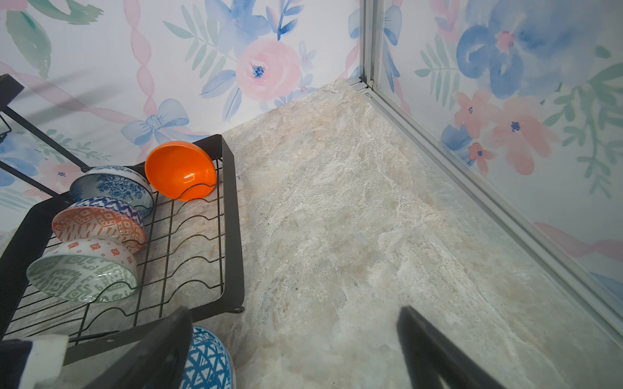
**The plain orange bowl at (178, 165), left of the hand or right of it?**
Left

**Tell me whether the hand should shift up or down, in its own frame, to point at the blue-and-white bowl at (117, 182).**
Down

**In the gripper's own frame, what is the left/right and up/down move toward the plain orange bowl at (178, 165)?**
Left 20.3 cm, down 4.3 cm

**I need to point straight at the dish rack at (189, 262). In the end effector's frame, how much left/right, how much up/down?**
Left 16.5 cm, down 15.9 cm

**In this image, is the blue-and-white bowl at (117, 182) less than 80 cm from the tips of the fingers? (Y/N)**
Y

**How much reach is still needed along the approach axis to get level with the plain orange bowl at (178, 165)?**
31.2 cm

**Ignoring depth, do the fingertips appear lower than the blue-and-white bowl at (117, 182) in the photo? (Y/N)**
Y

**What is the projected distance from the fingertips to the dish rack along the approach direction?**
20.5 cm

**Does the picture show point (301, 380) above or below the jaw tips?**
Below

